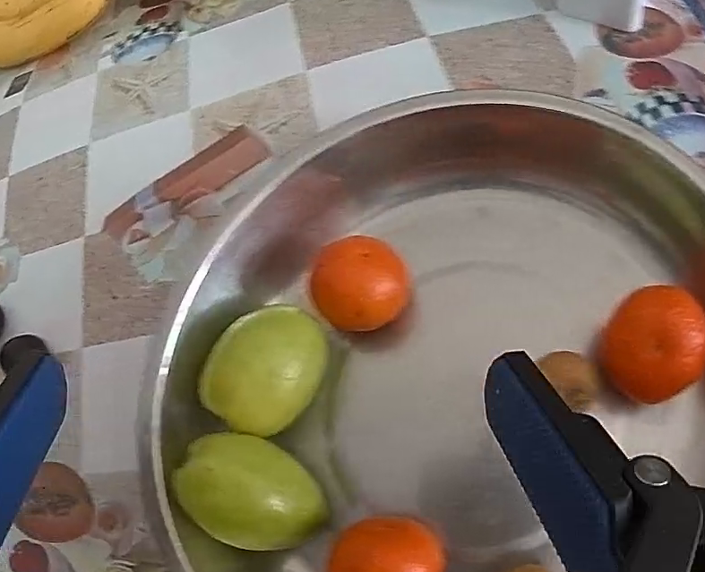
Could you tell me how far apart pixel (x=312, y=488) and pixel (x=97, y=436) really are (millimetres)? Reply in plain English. Straight line: 109 millimeters.
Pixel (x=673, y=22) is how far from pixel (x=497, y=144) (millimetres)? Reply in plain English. About 143 millimeters, straight-line.
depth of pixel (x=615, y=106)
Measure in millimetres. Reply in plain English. 224 millimeters, roughly.
